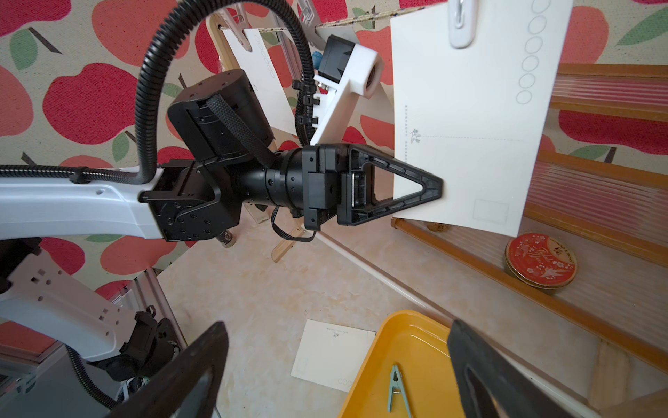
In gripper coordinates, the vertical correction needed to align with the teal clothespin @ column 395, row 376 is 322 mm down.
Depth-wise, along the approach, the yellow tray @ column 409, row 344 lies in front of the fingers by 199 mm.
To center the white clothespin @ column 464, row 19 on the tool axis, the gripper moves 78 mm to the right and 117 mm up.
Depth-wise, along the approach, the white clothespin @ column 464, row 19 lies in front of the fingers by 112 mm.
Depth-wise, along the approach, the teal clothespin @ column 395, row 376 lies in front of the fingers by 162 mm.
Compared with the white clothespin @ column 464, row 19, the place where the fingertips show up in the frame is lower.
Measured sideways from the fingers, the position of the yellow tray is 126 mm to the right.
